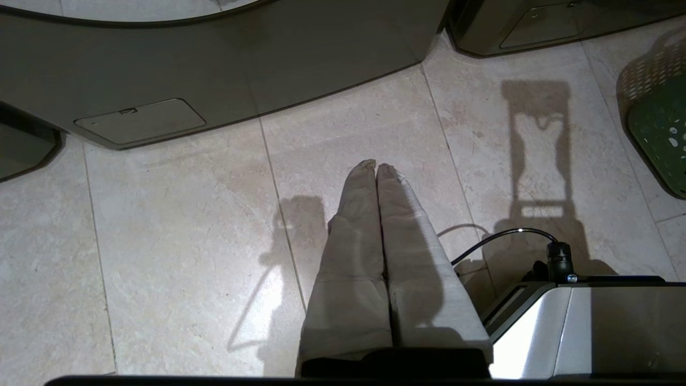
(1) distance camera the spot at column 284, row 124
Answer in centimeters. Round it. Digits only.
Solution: 67
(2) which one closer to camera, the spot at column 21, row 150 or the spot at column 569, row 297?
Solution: spot at column 569, row 297
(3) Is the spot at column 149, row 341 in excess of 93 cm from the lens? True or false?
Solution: False
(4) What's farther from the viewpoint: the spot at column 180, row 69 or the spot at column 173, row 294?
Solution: spot at column 173, row 294
